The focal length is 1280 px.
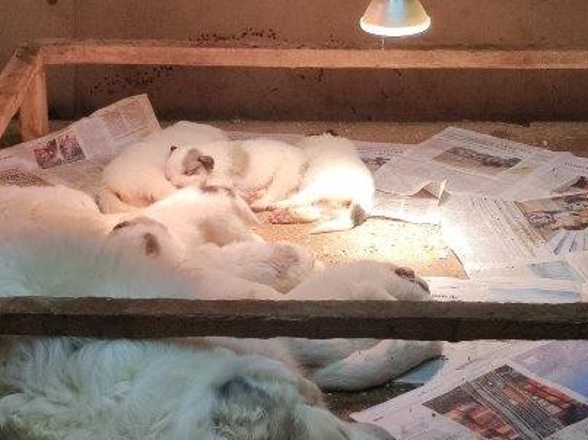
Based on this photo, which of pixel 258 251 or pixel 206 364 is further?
pixel 258 251

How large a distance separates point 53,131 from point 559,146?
6.16 feet

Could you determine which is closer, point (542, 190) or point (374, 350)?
point (374, 350)

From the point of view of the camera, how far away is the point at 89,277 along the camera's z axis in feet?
10.0

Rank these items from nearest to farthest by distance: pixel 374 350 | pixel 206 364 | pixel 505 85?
pixel 206 364 → pixel 374 350 → pixel 505 85

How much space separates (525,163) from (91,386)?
2.28 meters

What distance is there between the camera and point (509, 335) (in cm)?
271

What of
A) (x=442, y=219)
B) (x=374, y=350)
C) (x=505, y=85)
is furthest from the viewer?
(x=505, y=85)

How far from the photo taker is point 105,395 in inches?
105

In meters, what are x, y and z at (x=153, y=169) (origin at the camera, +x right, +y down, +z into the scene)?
(-0.45, -0.16, 4.11)

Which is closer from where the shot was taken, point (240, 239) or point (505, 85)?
point (240, 239)

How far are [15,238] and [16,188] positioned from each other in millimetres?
562

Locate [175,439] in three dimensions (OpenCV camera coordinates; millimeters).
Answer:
(-232, 430, 2494)

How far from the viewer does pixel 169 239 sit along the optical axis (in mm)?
3436

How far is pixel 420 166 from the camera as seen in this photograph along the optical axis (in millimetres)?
4516

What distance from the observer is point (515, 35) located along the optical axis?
15.9 feet

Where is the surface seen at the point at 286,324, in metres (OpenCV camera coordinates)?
(-0.02, 0.22, 2.73)

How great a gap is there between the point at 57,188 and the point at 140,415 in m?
1.38

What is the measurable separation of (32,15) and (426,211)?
174 centimetres

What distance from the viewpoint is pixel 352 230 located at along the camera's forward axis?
412 centimetres

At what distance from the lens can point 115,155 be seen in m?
4.56

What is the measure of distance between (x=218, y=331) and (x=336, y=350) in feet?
1.88

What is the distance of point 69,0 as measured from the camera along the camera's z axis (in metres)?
4.87
